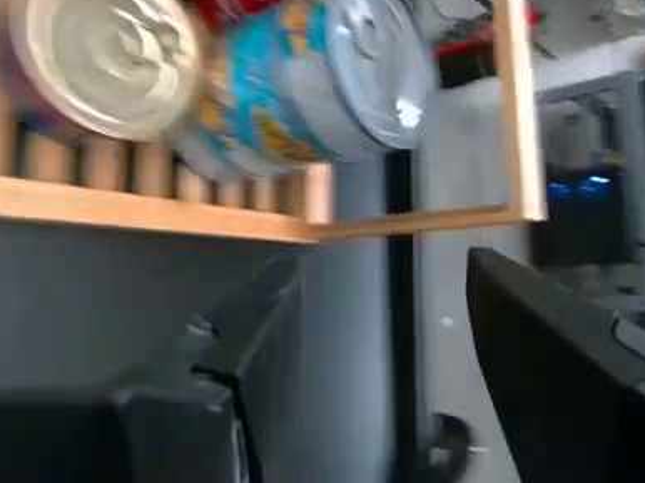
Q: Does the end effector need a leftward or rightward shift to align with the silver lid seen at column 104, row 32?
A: Left.
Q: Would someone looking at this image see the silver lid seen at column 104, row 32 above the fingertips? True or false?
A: True.
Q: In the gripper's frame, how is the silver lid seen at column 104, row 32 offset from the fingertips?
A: 4.5 inches to the left / 1.4 inches up / 6.1 inches forward.
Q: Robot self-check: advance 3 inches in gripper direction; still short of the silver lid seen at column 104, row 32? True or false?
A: True.
